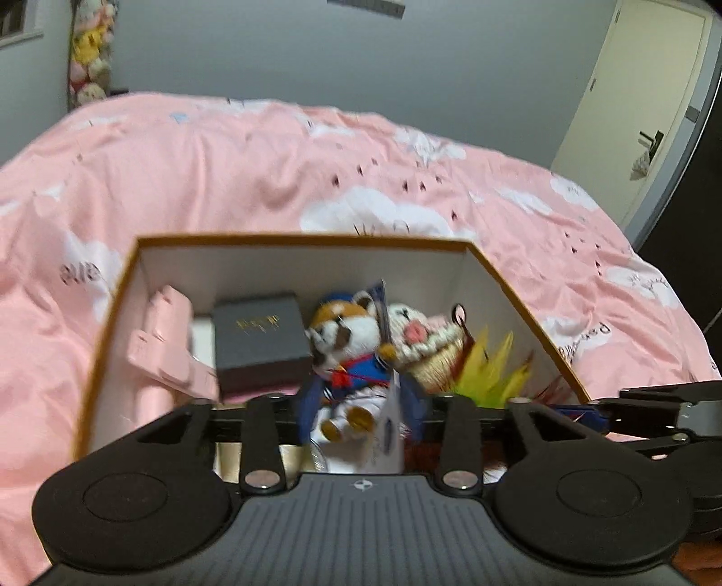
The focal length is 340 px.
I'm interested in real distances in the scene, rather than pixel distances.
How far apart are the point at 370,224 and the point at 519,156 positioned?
2.271 metres

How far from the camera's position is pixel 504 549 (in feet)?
0.131

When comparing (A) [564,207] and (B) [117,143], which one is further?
(A) [564,207]

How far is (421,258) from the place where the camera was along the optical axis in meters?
0.303

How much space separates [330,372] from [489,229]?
1.286 feet

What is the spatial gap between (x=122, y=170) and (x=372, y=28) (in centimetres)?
175.2

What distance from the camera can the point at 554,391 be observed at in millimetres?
211

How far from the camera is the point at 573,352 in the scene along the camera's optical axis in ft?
1.233

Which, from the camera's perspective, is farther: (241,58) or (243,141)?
(241,58)

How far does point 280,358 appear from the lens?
0.235 metres

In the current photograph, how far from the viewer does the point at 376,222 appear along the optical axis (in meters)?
0.426

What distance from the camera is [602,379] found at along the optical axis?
0.988 feet

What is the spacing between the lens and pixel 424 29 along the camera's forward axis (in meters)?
1.417

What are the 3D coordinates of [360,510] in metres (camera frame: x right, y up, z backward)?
(0.000, -0.038, -0.052)

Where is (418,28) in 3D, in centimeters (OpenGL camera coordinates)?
(31.8, 153.6, -141.2)

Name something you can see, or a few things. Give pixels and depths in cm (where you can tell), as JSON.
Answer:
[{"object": "white-and-blue sachet", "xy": [388, 433]}, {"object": "red-panda plush", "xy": [345, 343], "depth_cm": 25.5}, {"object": "dark grey gift box", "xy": [260, 336], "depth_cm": 24.7}, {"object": "crocheted white doll", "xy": [418, 336], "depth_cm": 25.0}]

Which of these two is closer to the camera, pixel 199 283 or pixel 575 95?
pixel 199 283

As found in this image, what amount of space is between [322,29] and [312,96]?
0.405 meters
